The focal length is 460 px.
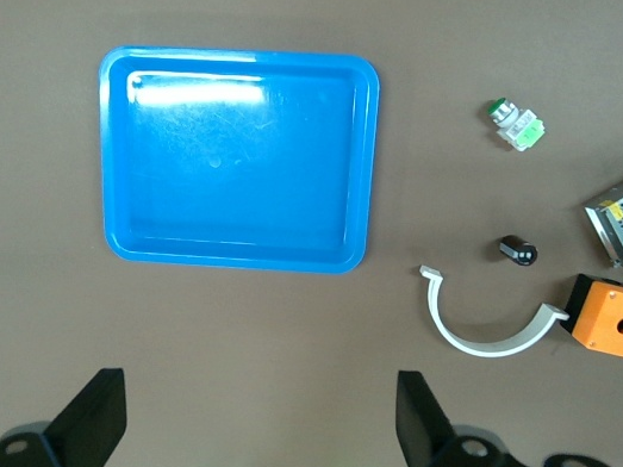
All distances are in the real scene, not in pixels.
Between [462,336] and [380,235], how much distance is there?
184mm

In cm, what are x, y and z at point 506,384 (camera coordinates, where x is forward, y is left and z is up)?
(65.8, -27.2, -21.0)

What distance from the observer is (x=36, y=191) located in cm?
59.3

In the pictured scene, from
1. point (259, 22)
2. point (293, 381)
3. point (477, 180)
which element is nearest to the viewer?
point (259, 22)

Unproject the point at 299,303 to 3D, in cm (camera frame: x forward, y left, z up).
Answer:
(63.0, 1.7, -9.4)

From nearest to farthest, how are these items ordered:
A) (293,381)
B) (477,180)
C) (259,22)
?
(259,22) < (477,180) < (293,381)

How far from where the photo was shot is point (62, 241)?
23.99 inches

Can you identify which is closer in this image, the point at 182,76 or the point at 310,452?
the point at 182,76

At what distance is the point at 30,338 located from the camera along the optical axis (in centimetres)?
64.4

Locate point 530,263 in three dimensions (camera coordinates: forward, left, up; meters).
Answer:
(0.566, -0.263, -0.036)

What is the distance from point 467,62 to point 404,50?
0.253 feet

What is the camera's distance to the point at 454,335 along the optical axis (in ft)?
2.099

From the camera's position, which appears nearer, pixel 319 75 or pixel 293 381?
pixel 319 75

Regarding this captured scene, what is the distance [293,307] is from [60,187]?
350 millimetres

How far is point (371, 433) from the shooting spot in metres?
0.678

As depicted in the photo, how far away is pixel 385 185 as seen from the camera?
59.1 cm

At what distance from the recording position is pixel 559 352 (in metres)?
0.647

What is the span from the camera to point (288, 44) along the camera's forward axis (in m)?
0.551

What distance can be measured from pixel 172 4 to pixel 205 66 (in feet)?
0.278

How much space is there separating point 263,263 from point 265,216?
2.46 inches

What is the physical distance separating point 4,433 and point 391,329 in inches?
23.74

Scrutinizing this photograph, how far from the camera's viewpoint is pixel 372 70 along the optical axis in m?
0.531

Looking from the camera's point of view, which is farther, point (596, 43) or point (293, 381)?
point (293, 381)
